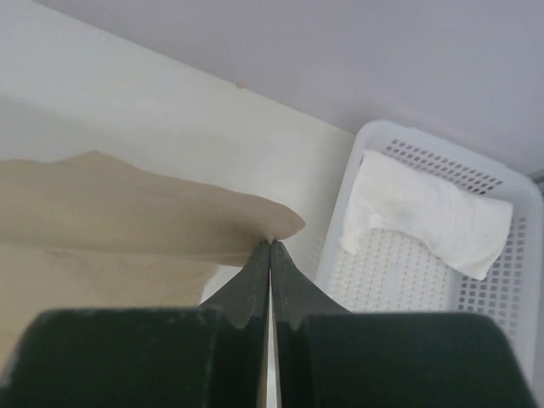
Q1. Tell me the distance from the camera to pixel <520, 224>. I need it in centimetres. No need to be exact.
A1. ~44 centimetres

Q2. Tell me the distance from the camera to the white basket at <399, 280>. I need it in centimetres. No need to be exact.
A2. ~48 centimetres

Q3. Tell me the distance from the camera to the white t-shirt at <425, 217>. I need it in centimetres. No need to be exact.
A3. ~43 centimetres

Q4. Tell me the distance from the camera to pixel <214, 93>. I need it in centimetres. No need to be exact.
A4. ~49 centimetres

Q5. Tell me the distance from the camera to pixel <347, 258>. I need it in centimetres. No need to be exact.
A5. ~47 centimetres

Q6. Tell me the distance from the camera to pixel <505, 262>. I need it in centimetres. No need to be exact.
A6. ~44 centimetres

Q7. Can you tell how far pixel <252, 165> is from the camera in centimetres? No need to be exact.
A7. ~48 centimetres

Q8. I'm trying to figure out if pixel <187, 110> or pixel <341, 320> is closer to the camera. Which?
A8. Pixel <341, 320>

